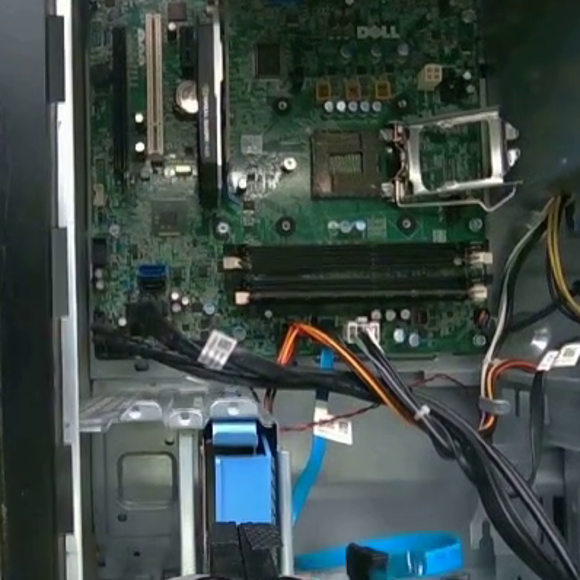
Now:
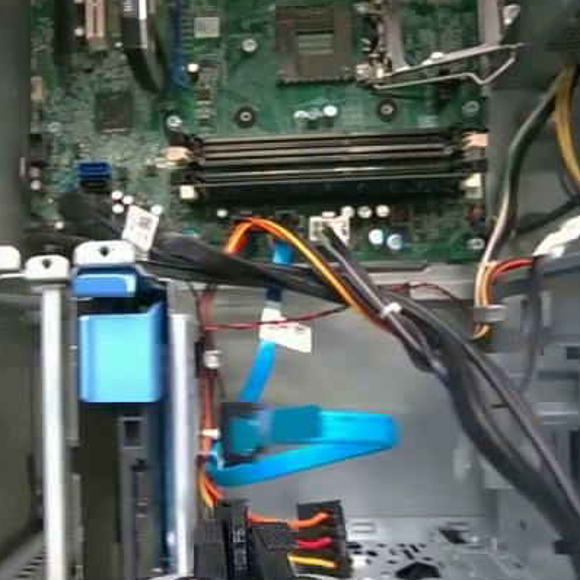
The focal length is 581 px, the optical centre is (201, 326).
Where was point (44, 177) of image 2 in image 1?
[105, 275]
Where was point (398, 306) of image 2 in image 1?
[427, 408]
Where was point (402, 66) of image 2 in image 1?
[420, 188]
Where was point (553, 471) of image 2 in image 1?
[564, 560]
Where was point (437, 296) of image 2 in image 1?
[447, 384]
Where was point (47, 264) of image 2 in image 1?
[185, 416]
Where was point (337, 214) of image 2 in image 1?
[369, 319]
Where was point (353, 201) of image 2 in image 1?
[380, 305]
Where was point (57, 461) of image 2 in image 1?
[191, 574]
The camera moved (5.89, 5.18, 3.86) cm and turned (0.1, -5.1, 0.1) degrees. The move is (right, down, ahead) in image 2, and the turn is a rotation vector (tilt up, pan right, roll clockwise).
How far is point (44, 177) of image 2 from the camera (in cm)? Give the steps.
Match in image 1: (105, 275)
Lens distortion: small
Corrected for the turn = (105, 275) rotated by (-0.1, 5.1, -0.1) degrees = (157, 277)
Shift in x = 157 − 44 = 113 px
Pixels from centre = 157 − 201 = -44 px
Depth = (focal length × move right − pixels from centre × move ahead) / shift = (581 × 5.89 − (-44) × 3.86) / 113 = (3422.09 − (-169.84)) / 113 = 3591.93 / 113 = 31.8 cm
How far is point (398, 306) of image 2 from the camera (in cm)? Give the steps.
Match in image 1: (427, 408)
Lens distortion: small
Corrected for the turn = (427, 408) rotated by (-0.1, 5.1, -0.1) degrees = (489, 412)
Shift in y = 412 − 306 = 106 px
Pixels from centre = 412 − 326 = 86 px
Depth = (focal length × move down − pixels from centre × move ahead) / shift = (581 × 5.18 − 86 × 3.86) / 106 = (3009.58 − 331.96) / 106 = 2677.62 / 106 = 25.3 cm
